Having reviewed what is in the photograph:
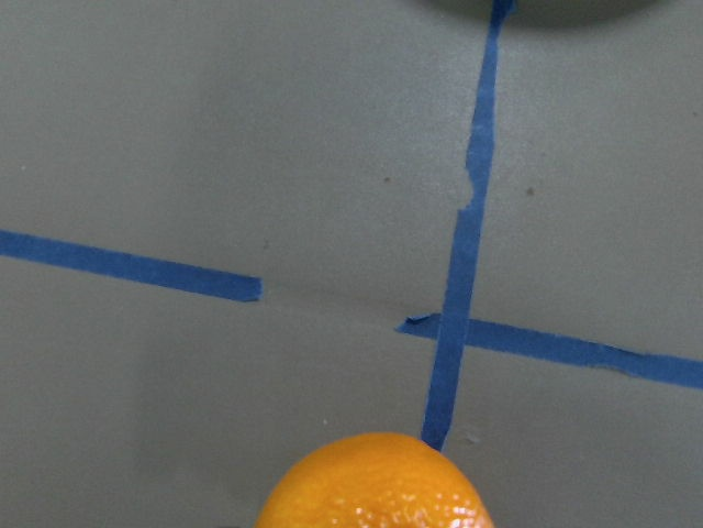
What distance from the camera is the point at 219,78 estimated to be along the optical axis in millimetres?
207

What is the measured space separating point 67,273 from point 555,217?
0.19 m

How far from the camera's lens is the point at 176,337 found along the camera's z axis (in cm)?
18.8

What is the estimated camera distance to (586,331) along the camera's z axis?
0.606 ft

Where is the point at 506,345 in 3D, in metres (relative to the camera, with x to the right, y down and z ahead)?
(0.056, 0.030, 0.184)

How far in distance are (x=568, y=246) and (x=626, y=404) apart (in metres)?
0.06

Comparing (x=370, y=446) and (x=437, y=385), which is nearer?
(x=370, y=446)

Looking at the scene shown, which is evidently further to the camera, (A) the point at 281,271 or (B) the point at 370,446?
(A) the point at 281,271

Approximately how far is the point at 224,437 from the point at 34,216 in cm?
11.4

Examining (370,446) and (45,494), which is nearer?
(370,446)

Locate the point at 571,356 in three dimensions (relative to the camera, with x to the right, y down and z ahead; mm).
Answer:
(79, 34, 183)

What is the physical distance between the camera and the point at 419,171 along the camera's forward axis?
198mm

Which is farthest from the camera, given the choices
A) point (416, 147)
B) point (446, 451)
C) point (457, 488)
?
point (416, 147)

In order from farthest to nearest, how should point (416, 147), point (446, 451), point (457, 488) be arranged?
point (416, 147) > point (446, 451) > point (457, 488)

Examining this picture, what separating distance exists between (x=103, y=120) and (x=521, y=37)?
0.17 m

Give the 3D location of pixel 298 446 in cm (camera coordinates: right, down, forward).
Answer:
(-1.9, 6.5, 17.9)

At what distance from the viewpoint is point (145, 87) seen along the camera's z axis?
0.681 feet

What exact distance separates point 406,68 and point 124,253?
0.13 meters

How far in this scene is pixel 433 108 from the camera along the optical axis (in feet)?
0.67

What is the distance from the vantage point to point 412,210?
195mm

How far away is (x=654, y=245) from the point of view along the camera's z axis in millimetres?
190

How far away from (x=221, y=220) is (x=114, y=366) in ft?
0.22

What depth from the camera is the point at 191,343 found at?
0.613 ft
